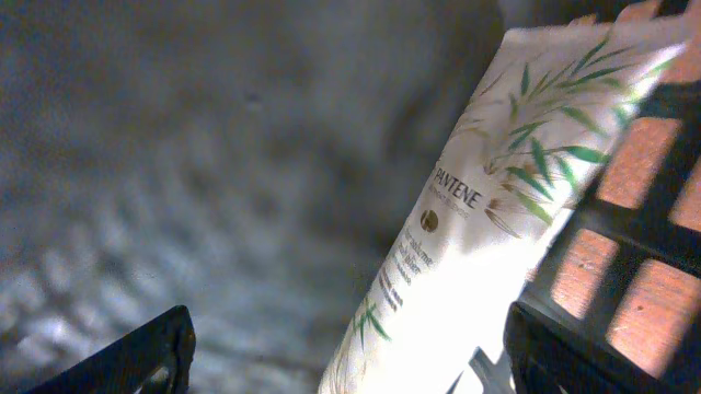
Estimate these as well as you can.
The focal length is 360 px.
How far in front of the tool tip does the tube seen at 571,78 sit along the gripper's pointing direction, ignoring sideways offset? About 5.0 cm along the axis.
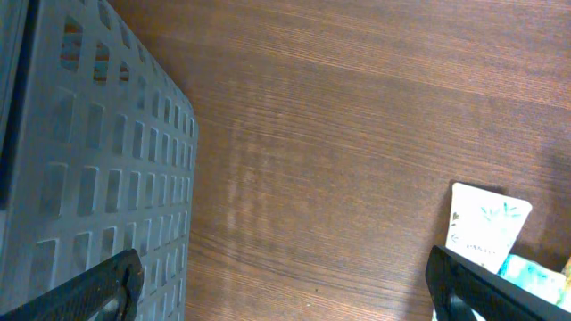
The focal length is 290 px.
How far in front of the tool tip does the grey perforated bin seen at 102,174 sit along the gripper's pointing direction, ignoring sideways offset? About 7.7 cm along the axis.
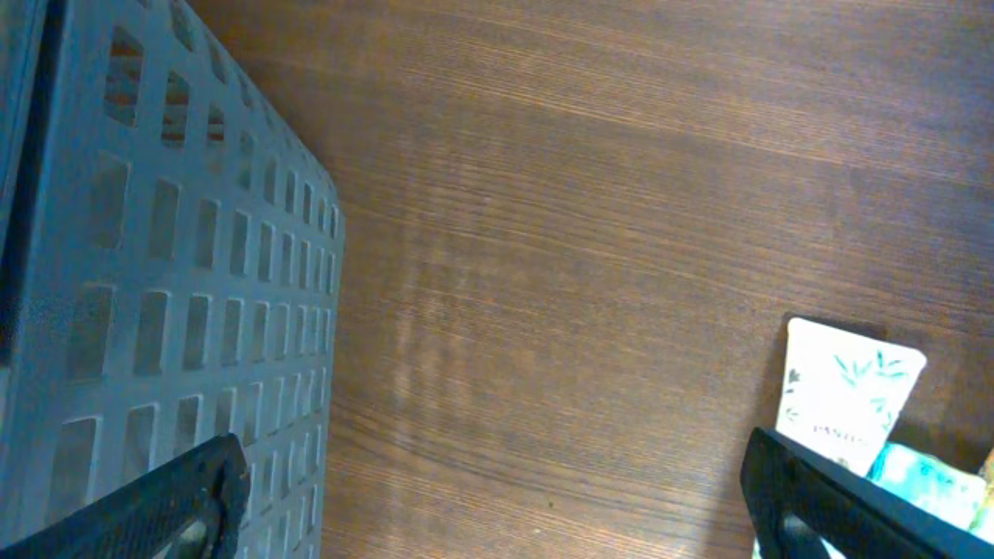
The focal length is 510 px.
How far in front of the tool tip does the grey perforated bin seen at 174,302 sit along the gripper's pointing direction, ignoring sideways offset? About 7.6 cm along the axis.
